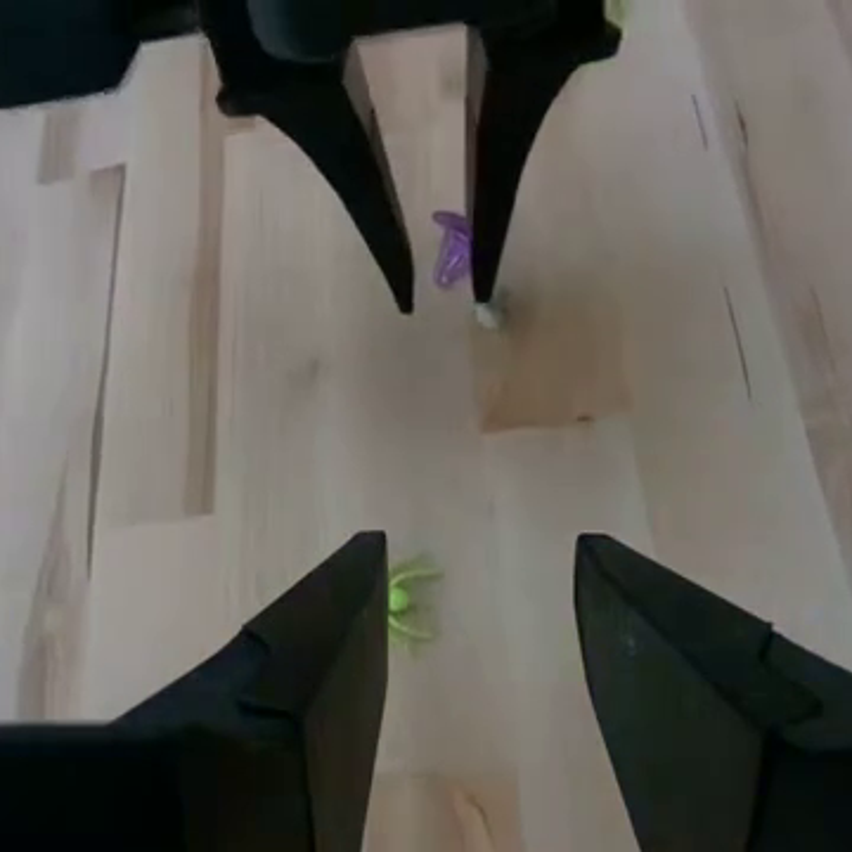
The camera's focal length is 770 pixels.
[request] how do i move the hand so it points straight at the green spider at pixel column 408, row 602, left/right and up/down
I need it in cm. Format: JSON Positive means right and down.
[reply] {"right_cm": -1.2, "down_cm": 6.5}
